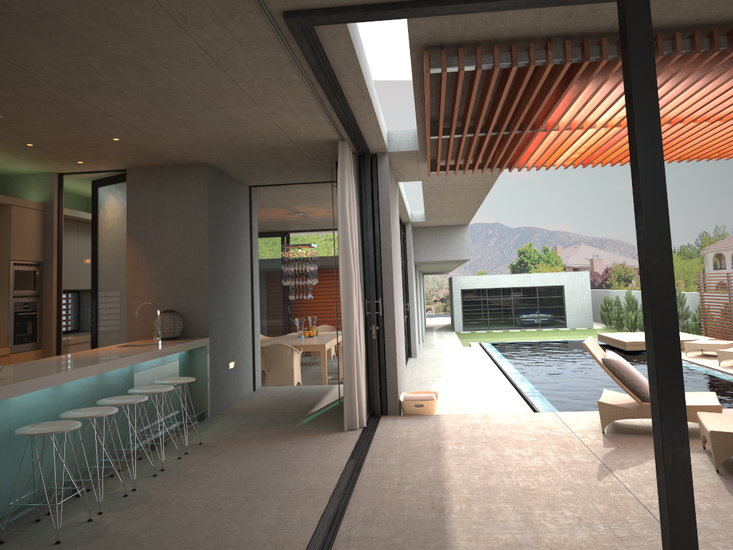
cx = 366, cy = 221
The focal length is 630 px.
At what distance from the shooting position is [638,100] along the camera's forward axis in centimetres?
313

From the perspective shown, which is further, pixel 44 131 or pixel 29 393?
pixel 44 131

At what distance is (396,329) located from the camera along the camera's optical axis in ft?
24.3

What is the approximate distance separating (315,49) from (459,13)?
958 millimetres

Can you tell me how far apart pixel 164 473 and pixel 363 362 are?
8.12 feet

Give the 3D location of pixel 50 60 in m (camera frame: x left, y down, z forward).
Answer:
(2.05, -1.05, 4.11)

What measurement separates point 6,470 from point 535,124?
4.92m

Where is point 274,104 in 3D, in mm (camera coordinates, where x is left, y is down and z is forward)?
(769, -978, 5290)

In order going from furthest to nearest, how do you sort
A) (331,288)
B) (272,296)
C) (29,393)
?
(331,288)
(272,296)
(29,393)

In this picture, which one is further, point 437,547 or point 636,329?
point 636,329

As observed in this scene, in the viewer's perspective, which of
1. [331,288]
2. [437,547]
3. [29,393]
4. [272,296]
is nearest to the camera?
[437,547]

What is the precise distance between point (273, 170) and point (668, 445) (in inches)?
240

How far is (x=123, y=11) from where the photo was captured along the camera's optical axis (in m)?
3.45

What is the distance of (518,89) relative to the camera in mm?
4556

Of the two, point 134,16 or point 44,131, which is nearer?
point 134,16

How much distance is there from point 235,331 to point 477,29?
566 centimetres

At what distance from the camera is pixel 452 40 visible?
404 centimetres

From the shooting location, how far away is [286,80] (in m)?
4.69

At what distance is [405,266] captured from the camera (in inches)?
610

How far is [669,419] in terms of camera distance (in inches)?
117

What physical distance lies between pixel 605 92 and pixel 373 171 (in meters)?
3.15

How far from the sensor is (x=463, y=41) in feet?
13.3

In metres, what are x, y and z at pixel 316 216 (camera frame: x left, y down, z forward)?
(1.07, -0.11, 13.54)
